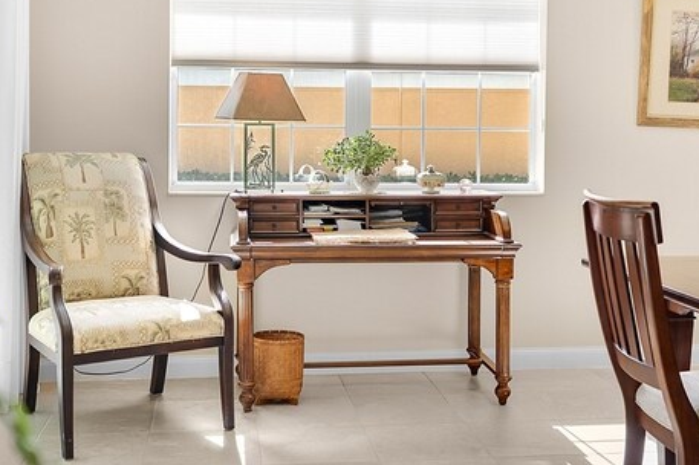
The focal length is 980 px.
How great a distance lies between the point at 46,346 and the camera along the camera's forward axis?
3752 mm

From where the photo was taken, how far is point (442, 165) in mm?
5006

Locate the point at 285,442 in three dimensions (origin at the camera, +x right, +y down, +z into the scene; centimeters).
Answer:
(-24, 80, 375)

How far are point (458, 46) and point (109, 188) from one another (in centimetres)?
183

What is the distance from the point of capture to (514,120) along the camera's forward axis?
16.5 feet

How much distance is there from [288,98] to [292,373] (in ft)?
3.93

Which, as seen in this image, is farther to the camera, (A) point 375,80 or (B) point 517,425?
(A) point 375,80

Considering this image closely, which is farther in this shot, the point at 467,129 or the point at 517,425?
the point at 467,129

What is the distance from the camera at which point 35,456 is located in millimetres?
295

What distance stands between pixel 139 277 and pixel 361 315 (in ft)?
3.84

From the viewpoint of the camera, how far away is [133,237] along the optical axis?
4.30m

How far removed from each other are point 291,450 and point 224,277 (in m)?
1.39

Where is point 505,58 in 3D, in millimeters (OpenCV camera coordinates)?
(780, -868, 4889)

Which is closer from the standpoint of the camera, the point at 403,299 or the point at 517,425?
the point at 517,425

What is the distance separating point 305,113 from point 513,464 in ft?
6.97

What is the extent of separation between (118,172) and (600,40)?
8.07 ft

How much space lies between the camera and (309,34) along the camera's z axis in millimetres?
4741

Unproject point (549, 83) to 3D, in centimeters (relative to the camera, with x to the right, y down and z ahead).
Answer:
(101, -75, 492)

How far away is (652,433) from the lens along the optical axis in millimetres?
2567

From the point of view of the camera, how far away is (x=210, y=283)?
4080 mm

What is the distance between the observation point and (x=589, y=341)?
16.7 feet
